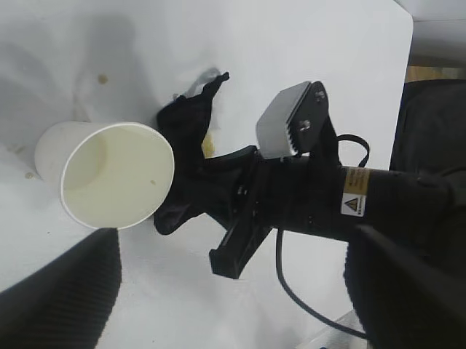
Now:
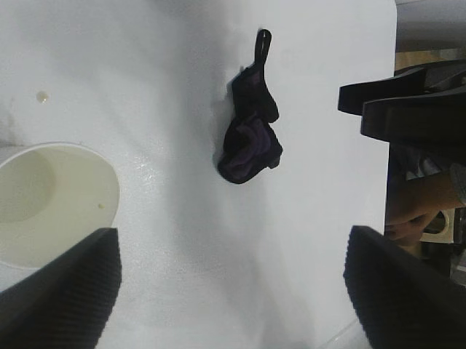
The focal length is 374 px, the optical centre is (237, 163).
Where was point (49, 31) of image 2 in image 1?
[114, 21]
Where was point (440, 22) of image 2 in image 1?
[450, 41]
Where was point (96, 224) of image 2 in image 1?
[150, 199]
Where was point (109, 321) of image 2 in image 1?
[135, 289]
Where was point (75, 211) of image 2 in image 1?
[127, 185]
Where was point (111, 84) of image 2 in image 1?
[160, 73]
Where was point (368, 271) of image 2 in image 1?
on the gripper
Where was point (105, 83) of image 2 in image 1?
[155, 72]
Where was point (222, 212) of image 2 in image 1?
hidden
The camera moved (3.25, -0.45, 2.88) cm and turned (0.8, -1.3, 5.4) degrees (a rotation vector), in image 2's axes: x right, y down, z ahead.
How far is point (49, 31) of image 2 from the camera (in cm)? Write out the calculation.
Match in image 1: (114, 21)
Lens distortion: small
Corrected for the turn = (114, 21) rotated by (-0.8, 1.3, -5.4) degrees = (112, 40)
Shift in x = 112 - 49 = 63 px
Pixels from centre = 112 - 237 = -125 px
Depth = (focal length · move right - pixels from centre · move ahead) / shift = (374 · 3.25 - (-125) · 2.88) / 63 = (1215.5 - (-360)) / 63 = 1575.5 / 63 = 25.0 cm
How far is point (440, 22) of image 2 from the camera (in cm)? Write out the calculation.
Match in image 1: (450, 41)
Lens distortion: small
Corrected for the turn = (450, 41) rotated by (-0.8, 1.3, -5.4) degrees = (448, 25)
Shift in x = 448 - 440 = 8 px, too small to triangulate
Depth by eye ≈ 71.5 cm
